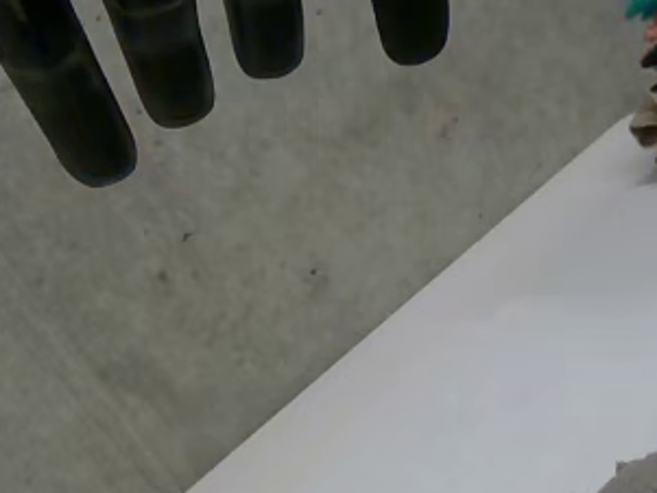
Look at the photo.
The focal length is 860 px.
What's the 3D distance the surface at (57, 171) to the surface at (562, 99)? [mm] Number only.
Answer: 526
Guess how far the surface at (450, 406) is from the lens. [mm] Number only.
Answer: 540
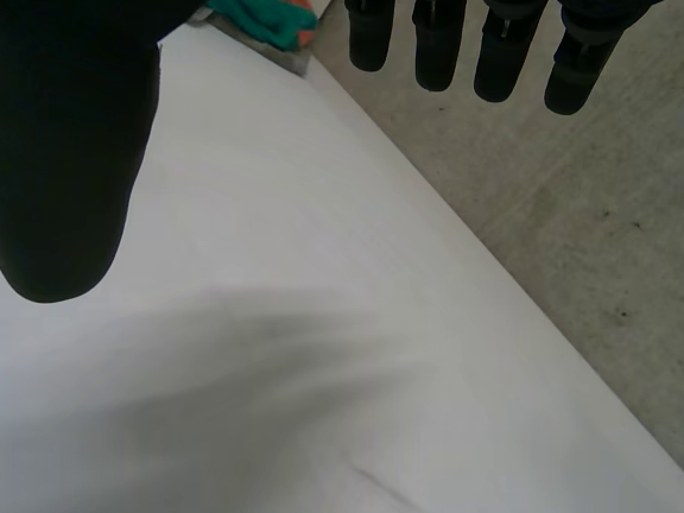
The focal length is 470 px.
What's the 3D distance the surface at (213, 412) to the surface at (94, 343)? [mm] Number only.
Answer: 55
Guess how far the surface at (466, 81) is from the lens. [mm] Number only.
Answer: 758
